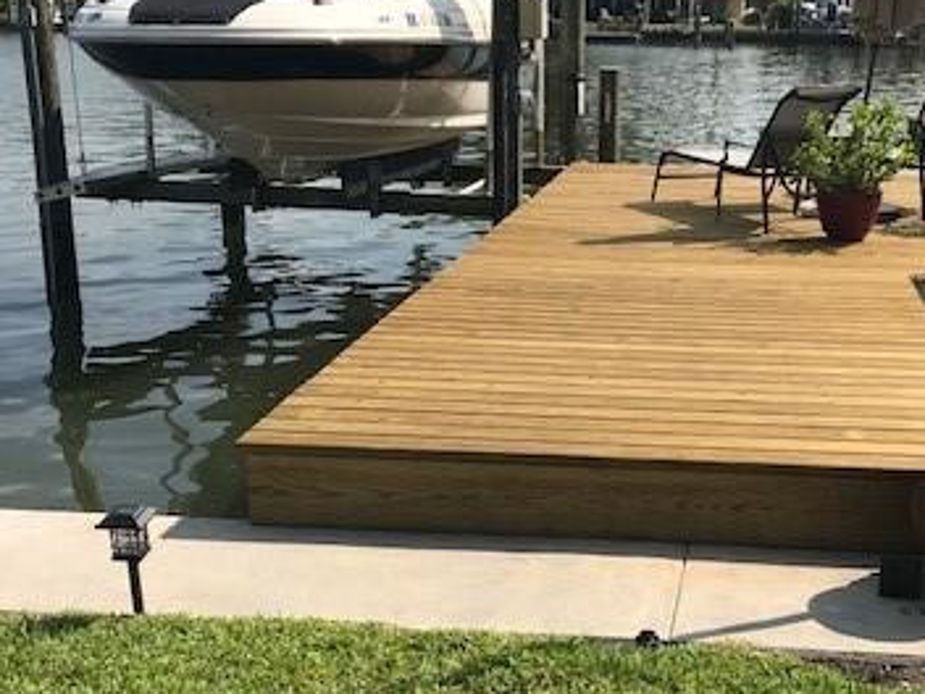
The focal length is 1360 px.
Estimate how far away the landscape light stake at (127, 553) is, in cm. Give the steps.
Edges: (137, 507), (134, 615)
Physical span ~ 29.6 cm
Span in pixels = sqrt((137 - 134)**2 + (615 - 507)**2) = 108 px
Distance from the camera = focal length * physical span / span in pixels = 1360 * 29.6 / 108 = 372.7 cm
